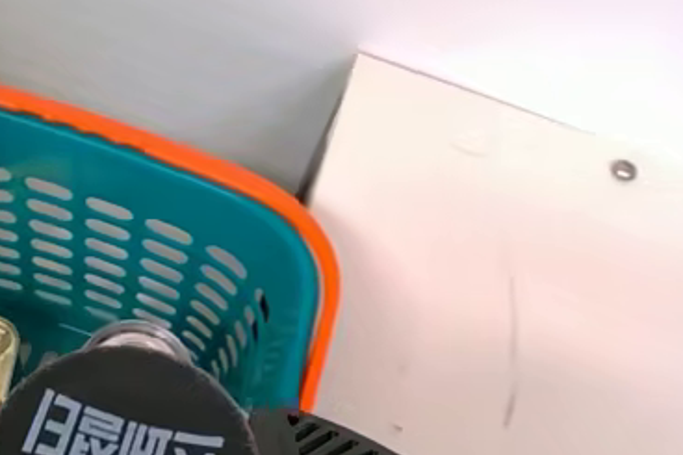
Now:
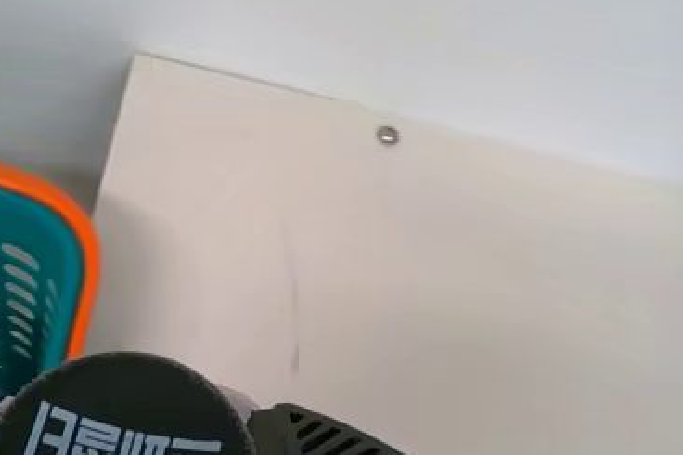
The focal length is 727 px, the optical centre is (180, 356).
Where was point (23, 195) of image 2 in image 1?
[252, 200]
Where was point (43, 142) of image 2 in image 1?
[230, 135]
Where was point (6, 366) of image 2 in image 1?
hidden
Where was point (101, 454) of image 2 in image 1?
moved
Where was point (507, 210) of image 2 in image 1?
out of view
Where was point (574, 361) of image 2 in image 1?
out of view
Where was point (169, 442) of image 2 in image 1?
moved
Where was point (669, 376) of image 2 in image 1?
out of view
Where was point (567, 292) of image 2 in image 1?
out of view
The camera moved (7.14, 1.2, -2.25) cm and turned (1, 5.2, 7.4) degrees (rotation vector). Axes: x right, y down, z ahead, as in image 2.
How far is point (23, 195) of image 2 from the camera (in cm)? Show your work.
Same point in image 1: (252, 200)
Lens distortion: small
With the camera's turn undone = (252, 200) rotated by (-1, -5.2, -7.4) degrees = (166, 210)
Parallax in x = 166 - 23 = 143 px
Pixels from centre = 166 - 180 = -14 px
Depth = (focal length * move right - pixels from centre * move ahead) / parallax = (727 * 7.14 - (-14) * (-2.25)) / 143 = (5190.78 - 31.5) / 143 = 5159.28 / 143 = 36.1 cm
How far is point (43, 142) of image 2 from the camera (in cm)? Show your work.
Same point in image 1: (230, 135)
Lens distortion: small
With the camera's turn undone = (230, 135) rotated by (-1, -5.2, -7.4) degrees = (136, 149)
Parallax in x = 136 - 43 = 93 px
Pixels from centre = 136 - 180 = -44 px
Depth = (focal length * move right - pixels from centre * move ahead) / parallax = (727 * 7.14 - (-44) * (-2.25)) / 93 = (5190.78 - 99) / 93 = 5091.78 / 93 = 54.8 cm
